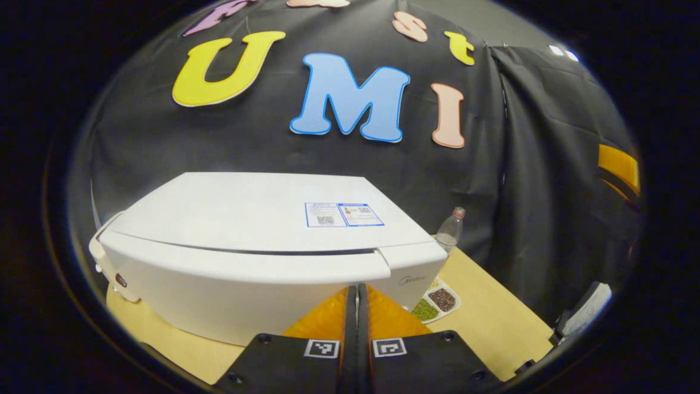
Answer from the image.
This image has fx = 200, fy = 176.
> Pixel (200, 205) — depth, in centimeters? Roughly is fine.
Around 20 centimeters
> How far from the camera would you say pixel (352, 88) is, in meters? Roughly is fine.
Around 0.51 meters
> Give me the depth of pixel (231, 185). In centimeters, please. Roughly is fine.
Around 27 centimeters
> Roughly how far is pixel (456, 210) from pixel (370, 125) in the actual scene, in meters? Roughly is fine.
Around 0.39 meters
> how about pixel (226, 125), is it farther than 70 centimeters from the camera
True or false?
False
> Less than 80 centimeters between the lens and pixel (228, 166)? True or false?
True
